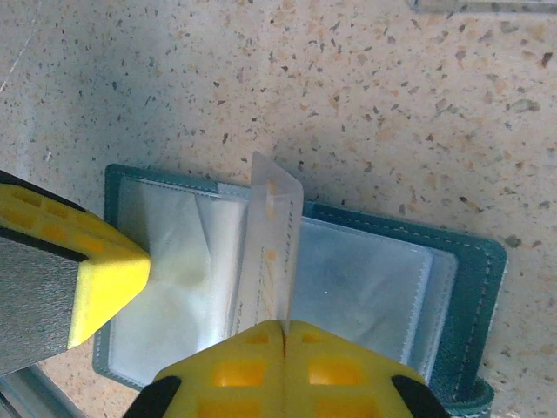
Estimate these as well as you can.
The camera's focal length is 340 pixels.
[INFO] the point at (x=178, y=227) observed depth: 0.145 m
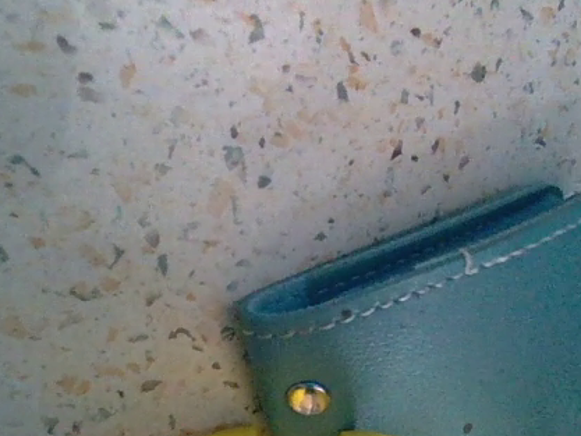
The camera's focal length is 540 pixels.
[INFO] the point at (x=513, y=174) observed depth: 0.112 m
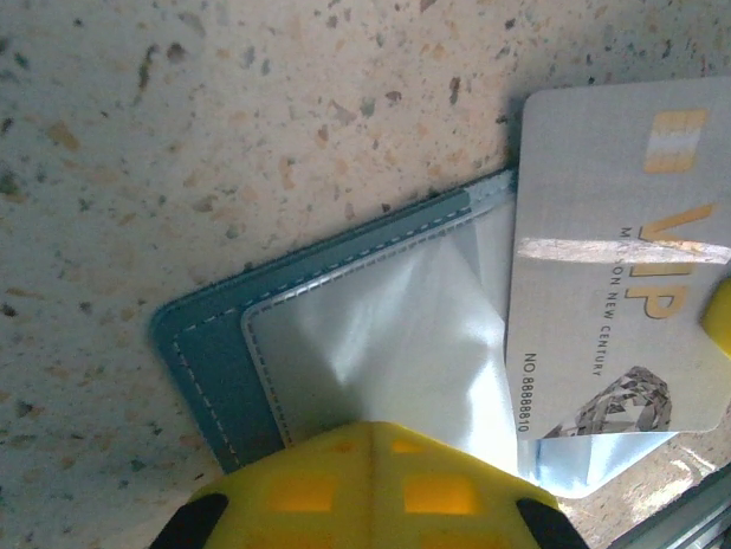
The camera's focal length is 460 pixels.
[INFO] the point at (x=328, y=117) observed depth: 0.070 m
